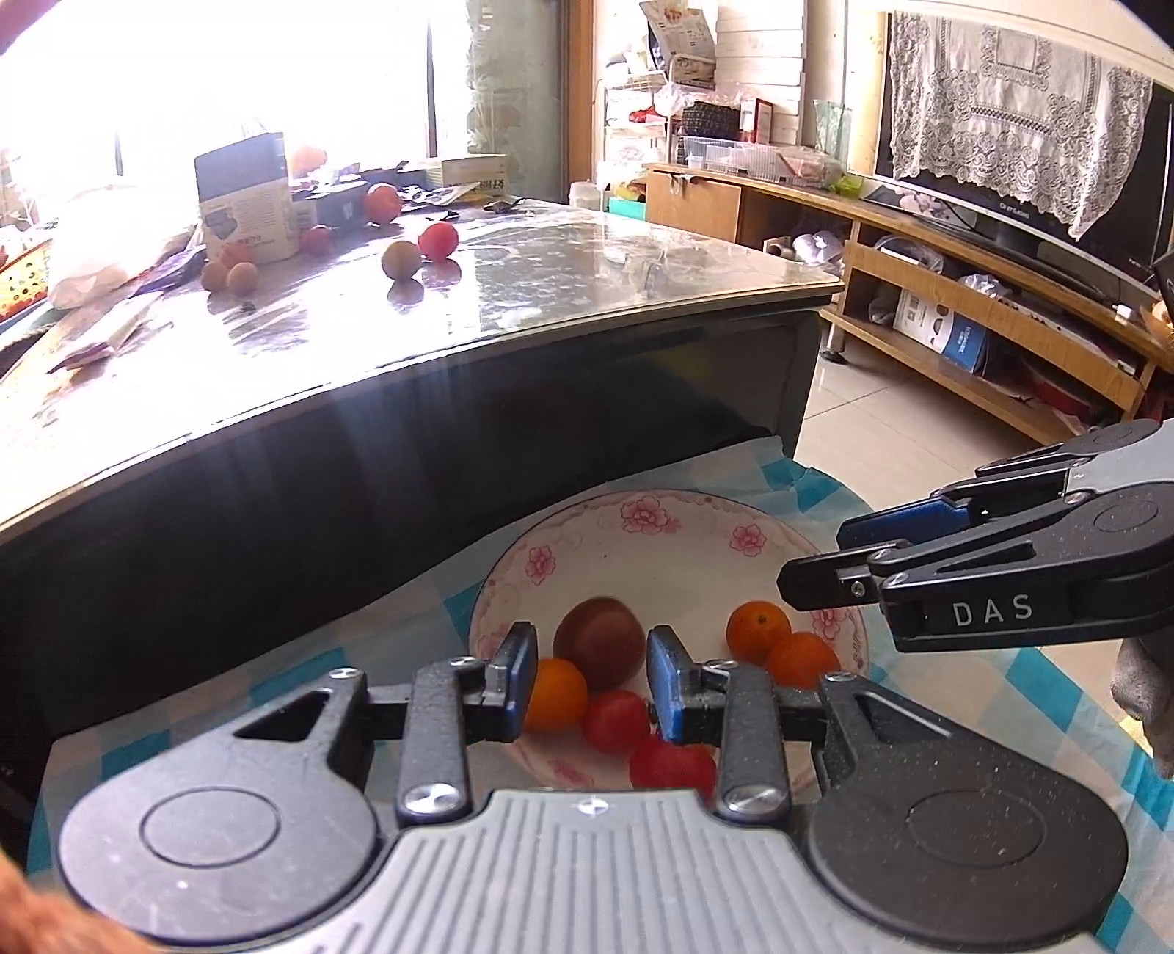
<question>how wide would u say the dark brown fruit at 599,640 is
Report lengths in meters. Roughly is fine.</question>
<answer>0.04 meters.</answer>
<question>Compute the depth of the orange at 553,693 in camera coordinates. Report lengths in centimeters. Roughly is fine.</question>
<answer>20 centimeters.</answer>
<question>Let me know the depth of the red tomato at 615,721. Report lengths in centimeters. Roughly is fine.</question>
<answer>21 centimeters.</answer>
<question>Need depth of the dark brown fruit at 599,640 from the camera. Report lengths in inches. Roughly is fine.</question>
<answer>9 inches.</answer>
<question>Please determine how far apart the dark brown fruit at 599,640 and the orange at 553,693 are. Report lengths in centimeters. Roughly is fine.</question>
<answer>3 centimeters.</answer>
